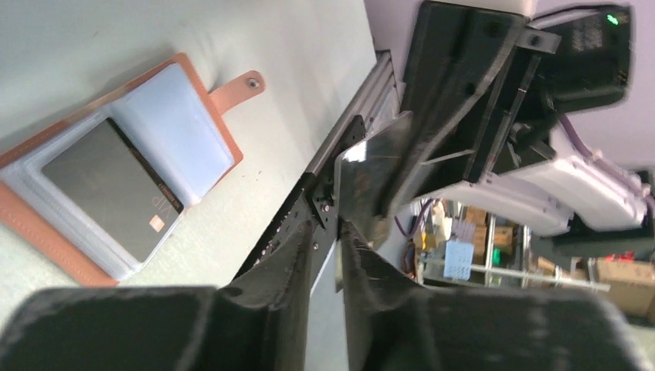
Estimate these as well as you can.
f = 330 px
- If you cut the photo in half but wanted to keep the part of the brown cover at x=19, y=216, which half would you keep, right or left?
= left
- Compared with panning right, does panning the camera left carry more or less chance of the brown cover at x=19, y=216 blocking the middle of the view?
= more
